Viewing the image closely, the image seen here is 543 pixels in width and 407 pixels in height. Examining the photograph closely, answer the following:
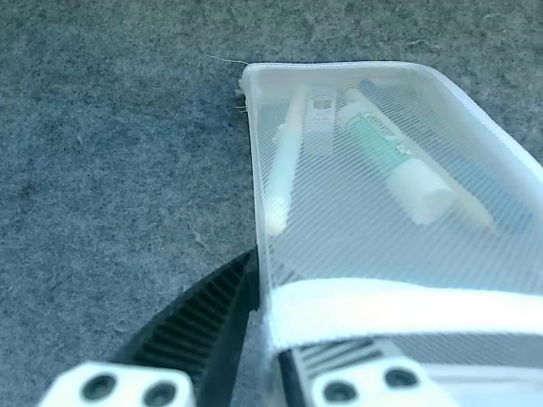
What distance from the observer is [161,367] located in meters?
0.082

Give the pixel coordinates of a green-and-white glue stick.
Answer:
(391, 165)

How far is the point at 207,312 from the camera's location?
103 millimetres

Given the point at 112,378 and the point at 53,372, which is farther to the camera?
the point at 53,372

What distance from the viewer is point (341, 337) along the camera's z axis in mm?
90

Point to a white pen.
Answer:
(285, 161)

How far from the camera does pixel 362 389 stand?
6.9 centimetres

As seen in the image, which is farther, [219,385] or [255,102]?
[255,102]

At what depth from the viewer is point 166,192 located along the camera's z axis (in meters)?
0.268

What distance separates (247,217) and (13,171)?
17.2cm

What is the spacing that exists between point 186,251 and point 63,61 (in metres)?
0.167

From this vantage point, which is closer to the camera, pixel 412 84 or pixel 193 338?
pixel 193 338

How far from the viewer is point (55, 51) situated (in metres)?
0.283

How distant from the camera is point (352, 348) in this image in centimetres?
8.7

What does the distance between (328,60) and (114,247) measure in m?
0.198

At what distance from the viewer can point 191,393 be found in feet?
0.241

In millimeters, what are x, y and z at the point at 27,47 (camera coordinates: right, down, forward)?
(-181, -117, 285)

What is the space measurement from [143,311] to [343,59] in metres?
0.221

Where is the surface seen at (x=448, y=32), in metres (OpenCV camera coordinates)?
(0.123, -0.119, 0.266)
